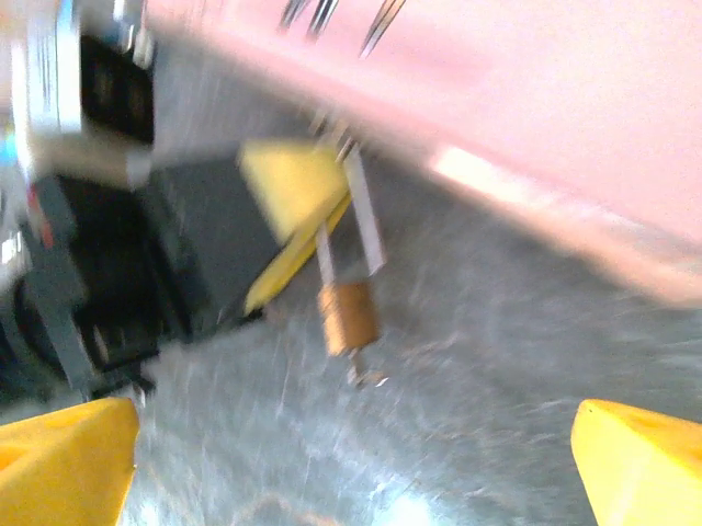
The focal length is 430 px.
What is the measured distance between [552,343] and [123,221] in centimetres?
16.2

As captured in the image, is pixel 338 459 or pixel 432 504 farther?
pixel 338 459

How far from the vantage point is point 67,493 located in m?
0.07

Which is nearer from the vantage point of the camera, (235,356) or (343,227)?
(343,227)

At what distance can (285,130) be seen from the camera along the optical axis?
250 mm

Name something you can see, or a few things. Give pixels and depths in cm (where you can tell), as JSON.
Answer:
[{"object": "tiny brass padlock", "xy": [349, 316], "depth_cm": 15.5}, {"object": "small silvery key", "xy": [362, 372]}]

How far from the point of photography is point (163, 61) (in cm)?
32.8

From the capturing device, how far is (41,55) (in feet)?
0.50

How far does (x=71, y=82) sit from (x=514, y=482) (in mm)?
219

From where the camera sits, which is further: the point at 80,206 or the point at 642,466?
the point at 80,206

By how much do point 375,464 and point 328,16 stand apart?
175 millimetres

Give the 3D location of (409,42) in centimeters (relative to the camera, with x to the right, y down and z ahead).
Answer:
(1.4, -5.8, 11.3)

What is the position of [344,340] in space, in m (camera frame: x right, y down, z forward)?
(-0.004, 0.028, 0.151)

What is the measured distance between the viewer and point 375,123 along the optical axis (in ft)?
0.38

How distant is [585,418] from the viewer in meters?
0.09

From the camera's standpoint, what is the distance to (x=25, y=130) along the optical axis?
15.2 centimetres

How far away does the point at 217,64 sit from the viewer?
0.29 meters

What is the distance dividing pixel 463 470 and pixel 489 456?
13 millimetres
